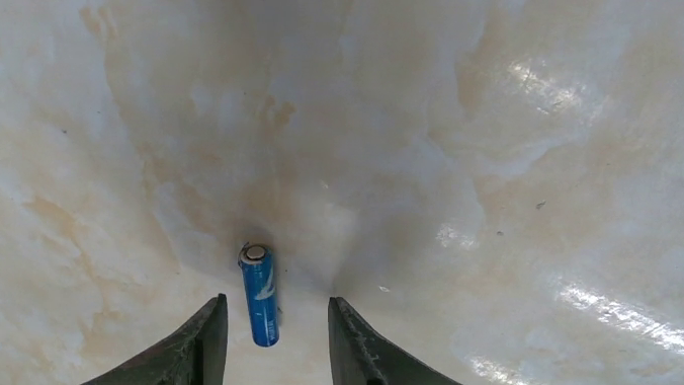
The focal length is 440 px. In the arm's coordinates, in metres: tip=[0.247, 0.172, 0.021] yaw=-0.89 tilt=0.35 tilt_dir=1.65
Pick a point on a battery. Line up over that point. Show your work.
Battery: at (255, 255)
Where the gripper would land: (281, 296)
Gap right in the image ≈ -0.008 m
Gap up in the image ≈ 0.018 m
Image right, in the arm's axes = (cos(yaw), sin(yaw)) = (cos(-0.89), sin(-0.89)) = (0.629, -0.777)
Image up, in the arm's axes = (-sin(yaw), cos(yaw)) = (0.777, 0.629)
Move = gap right × image right + gap up × image up = -0.008 × (0.629, -0.777) + 0.018 × (0.777, 0.629) = (0.009, 0.018) m
New position = tip + move = (0.247, 0.172) + (0.009, 0.018) = (0.256, 0.190) m
Length of the move = √(0.009² + 0.018²) = 0.02012 m
Already lined up (within 0.02 m)? 0.02012 ≥ 0.02, so no
